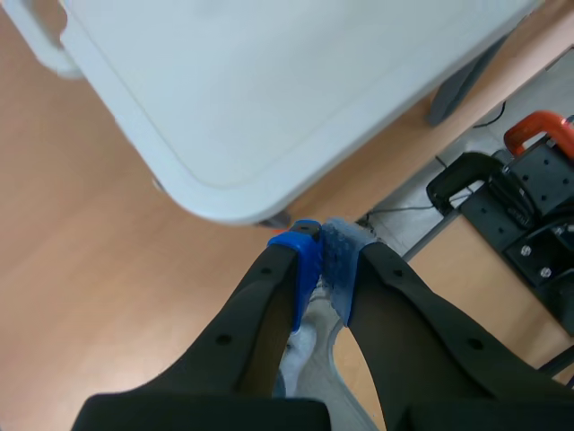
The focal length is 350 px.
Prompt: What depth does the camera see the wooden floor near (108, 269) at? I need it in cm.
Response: 50 cm

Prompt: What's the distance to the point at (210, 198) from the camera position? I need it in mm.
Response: 243 mm

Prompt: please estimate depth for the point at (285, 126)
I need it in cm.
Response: 24 cm

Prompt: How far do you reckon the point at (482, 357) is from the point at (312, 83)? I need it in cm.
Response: 22 cm

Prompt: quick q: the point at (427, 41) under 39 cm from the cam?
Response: Yes

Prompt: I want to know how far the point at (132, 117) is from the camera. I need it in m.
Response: 0.26 m

